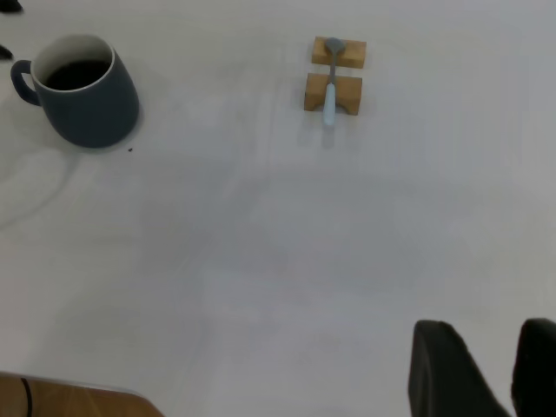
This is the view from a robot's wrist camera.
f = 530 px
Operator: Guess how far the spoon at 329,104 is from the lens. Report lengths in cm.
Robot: 54.8 centimeters
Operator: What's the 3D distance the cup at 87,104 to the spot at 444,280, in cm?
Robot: 37.0 centimeters
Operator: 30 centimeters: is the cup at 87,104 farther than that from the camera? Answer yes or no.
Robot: yes
